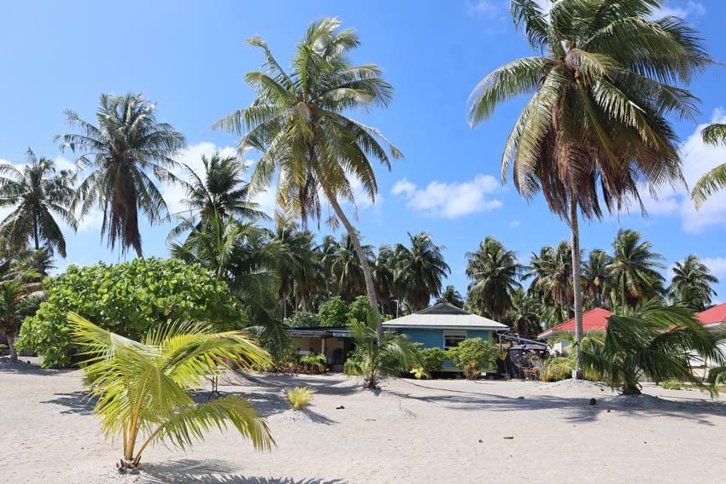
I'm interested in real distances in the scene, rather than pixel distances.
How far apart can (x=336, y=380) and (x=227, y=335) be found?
17907 mm

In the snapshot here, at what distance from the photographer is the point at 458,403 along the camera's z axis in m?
14.9

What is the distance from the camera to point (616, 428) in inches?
408

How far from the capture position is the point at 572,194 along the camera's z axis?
1488 centimetres

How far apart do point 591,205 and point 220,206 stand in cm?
2124

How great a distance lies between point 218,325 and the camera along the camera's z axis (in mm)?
14484

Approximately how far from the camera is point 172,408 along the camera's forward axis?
18.2 ft

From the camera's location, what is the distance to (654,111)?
603 inches

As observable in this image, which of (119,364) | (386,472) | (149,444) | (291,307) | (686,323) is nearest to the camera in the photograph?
(119,364)

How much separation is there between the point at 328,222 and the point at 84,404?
956 centimetres

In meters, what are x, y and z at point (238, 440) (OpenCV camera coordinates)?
(-2.06, 3.30, 8.83)

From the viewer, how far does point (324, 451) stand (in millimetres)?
8156

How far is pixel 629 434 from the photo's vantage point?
9742mm

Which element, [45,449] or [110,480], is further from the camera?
[45,449]

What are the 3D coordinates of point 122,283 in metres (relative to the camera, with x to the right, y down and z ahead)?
(-6.00, 1.04, 13.28)

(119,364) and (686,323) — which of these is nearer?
(119,364)

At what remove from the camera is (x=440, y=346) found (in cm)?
2650

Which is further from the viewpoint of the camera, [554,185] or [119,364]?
[554,185]

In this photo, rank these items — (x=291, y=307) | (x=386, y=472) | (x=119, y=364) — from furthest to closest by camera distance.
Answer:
(x=291, y=307) > (x=386, y=472) > (x=119, y=364)

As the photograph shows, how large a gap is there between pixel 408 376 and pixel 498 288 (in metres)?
21.2

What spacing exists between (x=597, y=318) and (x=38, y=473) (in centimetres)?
3384

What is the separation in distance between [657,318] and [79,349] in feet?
47.6

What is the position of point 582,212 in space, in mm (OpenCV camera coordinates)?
(6652, -878, 16109)
